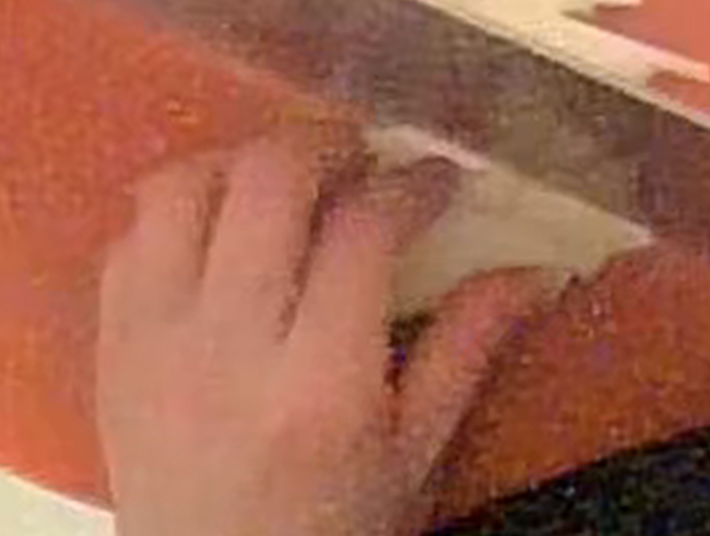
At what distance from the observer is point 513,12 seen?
430mm

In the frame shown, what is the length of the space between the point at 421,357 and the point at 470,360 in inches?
0.46

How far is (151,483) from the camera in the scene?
1.328 ft

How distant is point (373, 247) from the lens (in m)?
0.396

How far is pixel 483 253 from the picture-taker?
43.7 cm

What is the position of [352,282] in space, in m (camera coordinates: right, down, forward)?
(0.000, 0.003, 0.394)

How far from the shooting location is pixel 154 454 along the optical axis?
40.2cm

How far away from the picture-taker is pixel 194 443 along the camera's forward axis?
0.395m

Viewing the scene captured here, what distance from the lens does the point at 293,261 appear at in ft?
1.273

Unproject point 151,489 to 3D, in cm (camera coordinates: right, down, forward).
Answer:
(-4.4, 4.8, 40.5)

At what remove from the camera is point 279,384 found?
1.266ft

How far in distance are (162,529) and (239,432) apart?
3.2 cm

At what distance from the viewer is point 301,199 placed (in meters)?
0.391

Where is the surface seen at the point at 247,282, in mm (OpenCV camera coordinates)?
(-22, 3, 386)

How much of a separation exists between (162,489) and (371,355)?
0.054 metres

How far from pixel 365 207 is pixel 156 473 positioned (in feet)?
0.239
